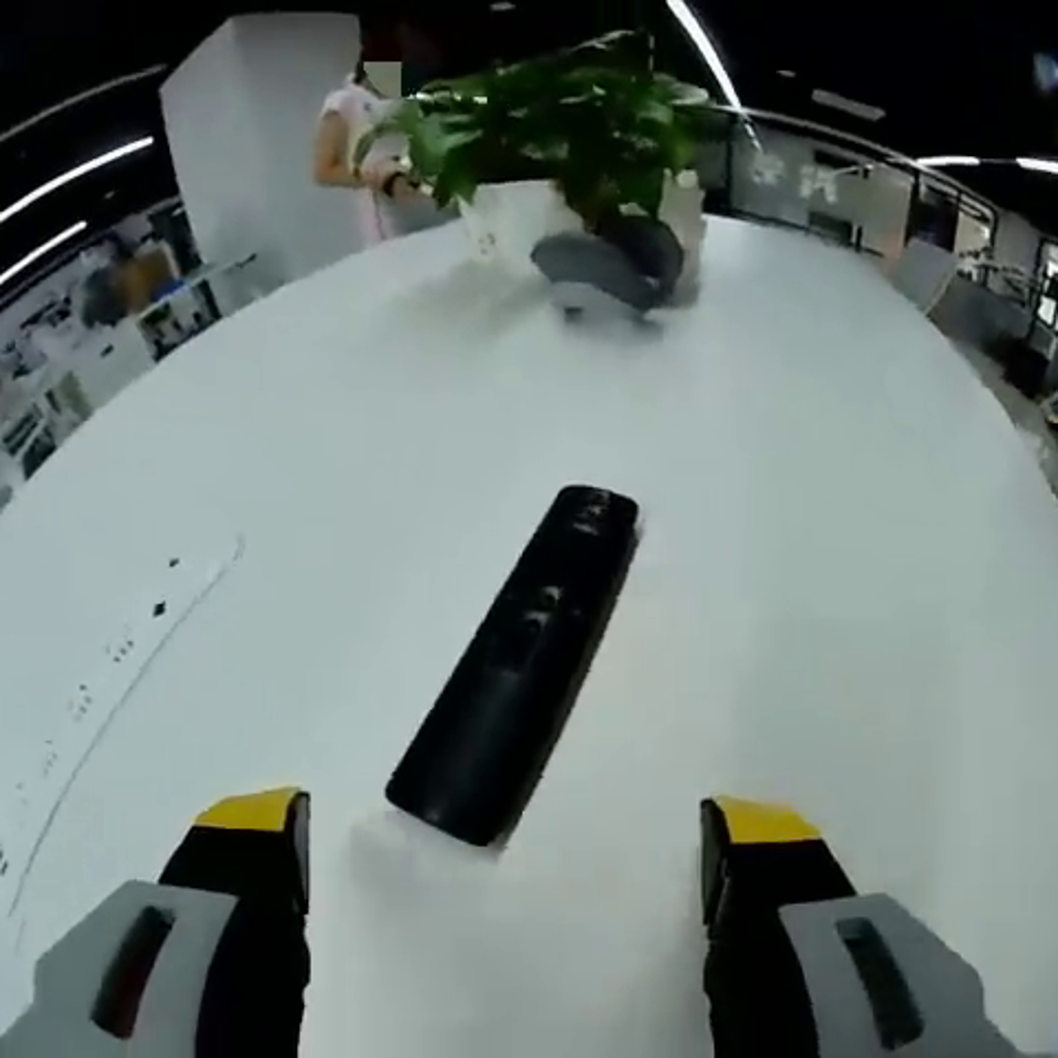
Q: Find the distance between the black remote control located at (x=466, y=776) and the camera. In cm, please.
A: Roughly 12.5 cm
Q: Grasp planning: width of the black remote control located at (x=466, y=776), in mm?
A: Roughly 39 mm
